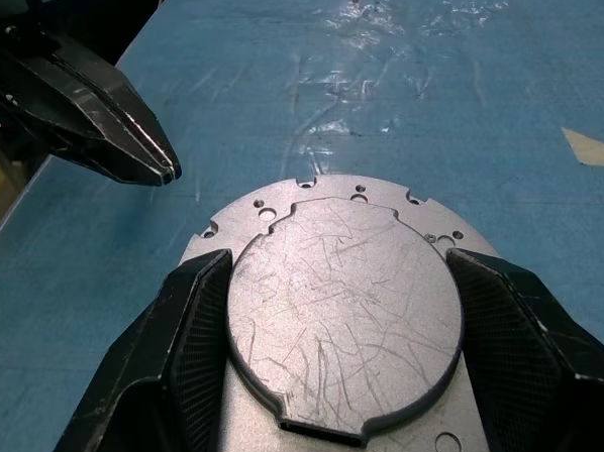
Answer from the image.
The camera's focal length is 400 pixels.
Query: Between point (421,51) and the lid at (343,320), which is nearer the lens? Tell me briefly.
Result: Pretty sure it's the lid at (343,320).
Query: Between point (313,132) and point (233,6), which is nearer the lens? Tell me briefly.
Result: Pretty sure it's point (313,132).
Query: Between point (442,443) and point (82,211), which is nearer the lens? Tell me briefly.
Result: Pretty sure it's point (442,443).
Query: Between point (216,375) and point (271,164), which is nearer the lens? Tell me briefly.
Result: Pretty sure it's point (216,375).
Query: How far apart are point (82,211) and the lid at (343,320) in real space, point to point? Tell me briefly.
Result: Best guess: 15.0cm.
